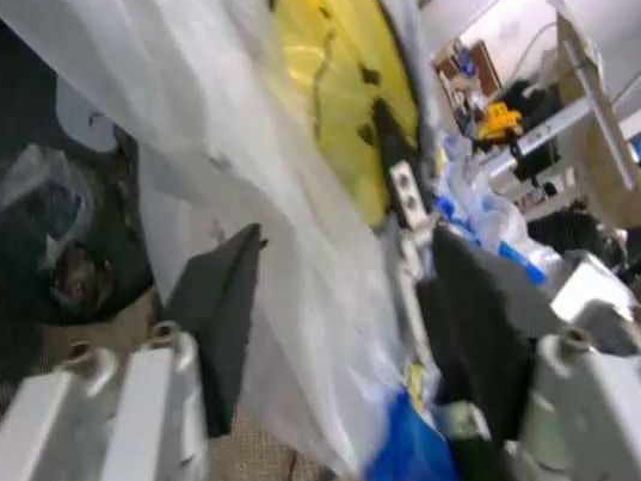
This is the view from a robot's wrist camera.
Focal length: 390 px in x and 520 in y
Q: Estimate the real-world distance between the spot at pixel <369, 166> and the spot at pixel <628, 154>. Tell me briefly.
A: Around 61.3 in, point to point.
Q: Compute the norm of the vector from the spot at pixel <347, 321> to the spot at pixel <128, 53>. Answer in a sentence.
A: It's about 4.8 in.
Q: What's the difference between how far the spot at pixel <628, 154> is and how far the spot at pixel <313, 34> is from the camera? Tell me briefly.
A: Looks like 45.7 in.
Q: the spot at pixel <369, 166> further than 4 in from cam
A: Yes
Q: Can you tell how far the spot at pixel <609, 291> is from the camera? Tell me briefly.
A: About 7.5 in.
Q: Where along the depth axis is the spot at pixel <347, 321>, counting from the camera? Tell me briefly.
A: Estimated at 7.1 in.
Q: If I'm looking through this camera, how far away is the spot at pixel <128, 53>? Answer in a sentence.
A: The spot at pixel <128, 53> sits about 5.4 in away.
